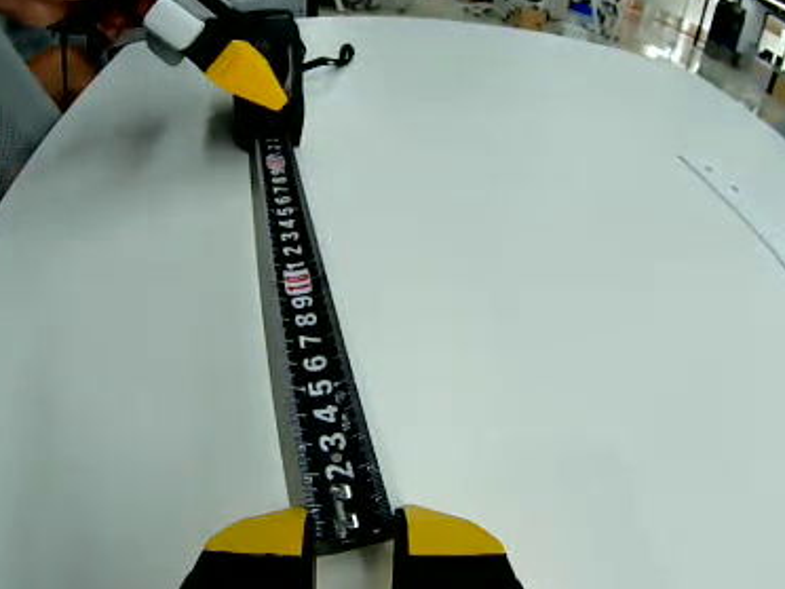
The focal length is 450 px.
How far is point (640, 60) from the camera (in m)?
0.65
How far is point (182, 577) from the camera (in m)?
0.11
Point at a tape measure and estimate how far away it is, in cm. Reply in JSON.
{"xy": [323, 431], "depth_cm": 12.9}
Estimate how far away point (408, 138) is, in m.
0.29
